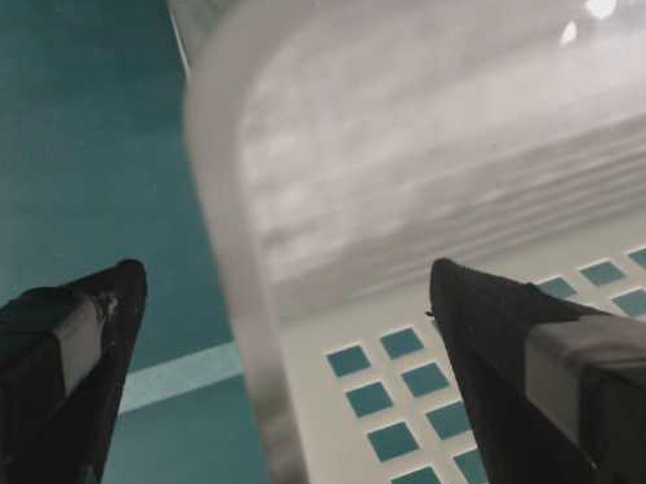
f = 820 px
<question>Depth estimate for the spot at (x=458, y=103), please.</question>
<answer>0.212 metres</answer>
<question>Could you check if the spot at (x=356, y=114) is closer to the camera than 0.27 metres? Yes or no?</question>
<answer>yes</answer>
